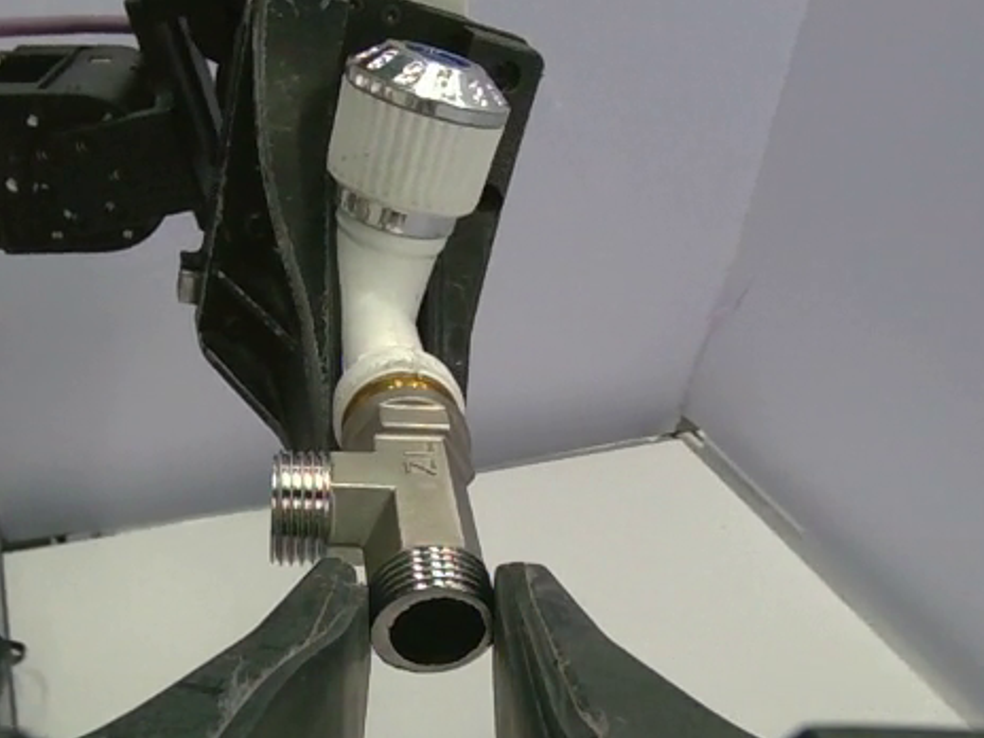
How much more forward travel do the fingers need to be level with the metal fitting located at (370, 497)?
Estimated 0.015 meters.

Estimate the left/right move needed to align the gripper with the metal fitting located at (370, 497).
Best guess: 0.011 meters to the left.

